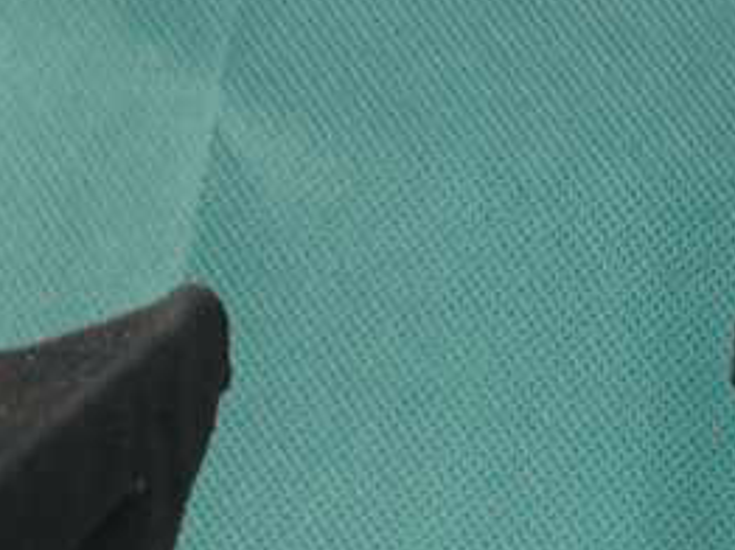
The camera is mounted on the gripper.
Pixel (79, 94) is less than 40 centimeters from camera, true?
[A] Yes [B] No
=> A
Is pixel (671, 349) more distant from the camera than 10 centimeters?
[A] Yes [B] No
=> A
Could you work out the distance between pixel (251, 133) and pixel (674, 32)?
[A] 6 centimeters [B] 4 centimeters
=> A
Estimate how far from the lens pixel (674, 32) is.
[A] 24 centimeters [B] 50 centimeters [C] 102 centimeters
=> A
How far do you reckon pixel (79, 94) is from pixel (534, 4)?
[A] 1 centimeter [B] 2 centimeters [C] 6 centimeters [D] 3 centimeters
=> C
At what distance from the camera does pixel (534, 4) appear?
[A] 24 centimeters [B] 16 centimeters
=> A
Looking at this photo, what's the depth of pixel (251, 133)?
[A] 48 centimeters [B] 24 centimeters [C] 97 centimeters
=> B
